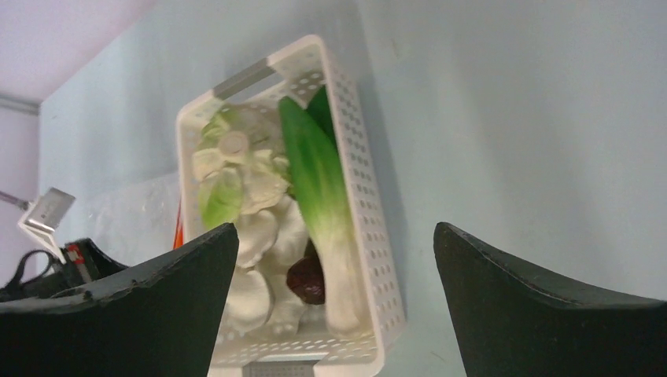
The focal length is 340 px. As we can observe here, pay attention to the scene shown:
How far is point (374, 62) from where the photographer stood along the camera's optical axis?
1.209 ft

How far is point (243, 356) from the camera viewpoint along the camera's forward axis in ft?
1.12

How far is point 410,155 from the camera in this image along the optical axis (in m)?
0.34

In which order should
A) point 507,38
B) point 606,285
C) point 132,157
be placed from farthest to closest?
1. point 132,157
2. point 507,38
3. point 606,285

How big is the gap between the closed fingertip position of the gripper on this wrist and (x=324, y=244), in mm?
164

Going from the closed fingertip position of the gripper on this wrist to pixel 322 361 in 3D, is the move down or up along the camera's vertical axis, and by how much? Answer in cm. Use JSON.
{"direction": "down", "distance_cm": 12.4}

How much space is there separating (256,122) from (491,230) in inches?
10.09

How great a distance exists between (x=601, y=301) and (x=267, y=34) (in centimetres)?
47.6

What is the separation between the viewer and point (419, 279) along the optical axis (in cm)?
31.9

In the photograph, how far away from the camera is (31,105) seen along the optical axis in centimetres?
82.4

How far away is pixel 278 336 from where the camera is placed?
357 millimetres

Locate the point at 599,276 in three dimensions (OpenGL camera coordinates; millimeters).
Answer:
(200, -65, -253)

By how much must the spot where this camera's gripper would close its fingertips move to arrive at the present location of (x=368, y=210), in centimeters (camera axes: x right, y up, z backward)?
(2.9, -0.1, -15.3)

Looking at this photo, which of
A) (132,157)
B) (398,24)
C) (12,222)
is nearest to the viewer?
(398,24)

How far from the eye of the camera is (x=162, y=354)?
0.09m

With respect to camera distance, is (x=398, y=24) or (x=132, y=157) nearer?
(x=398, y=24)

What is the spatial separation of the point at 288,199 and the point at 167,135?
0.957ft

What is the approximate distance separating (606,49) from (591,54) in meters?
0.01

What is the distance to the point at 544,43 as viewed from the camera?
288 mm

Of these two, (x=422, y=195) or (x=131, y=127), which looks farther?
(x=131, y=127)

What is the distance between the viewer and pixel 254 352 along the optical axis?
343mm

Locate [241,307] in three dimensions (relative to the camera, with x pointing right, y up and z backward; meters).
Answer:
(-0.097, -0.120, -0.343)

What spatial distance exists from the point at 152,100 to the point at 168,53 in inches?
3.25

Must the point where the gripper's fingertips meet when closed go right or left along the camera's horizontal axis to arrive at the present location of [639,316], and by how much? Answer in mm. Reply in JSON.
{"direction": "right", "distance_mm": 45}

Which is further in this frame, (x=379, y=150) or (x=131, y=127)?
(x=131, y=127)

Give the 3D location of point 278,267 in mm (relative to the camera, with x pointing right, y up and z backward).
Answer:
(-62, -83, -363)

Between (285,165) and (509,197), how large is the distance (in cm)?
21.5
